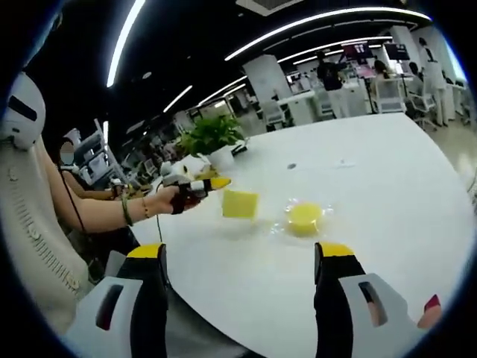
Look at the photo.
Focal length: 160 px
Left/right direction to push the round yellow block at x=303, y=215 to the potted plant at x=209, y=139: left.
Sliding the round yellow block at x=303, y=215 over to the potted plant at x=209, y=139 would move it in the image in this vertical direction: up.
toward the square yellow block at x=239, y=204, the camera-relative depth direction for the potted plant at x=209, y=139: closer
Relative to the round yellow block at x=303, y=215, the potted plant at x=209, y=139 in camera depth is farther.
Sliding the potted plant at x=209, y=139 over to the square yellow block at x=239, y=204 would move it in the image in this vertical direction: down.
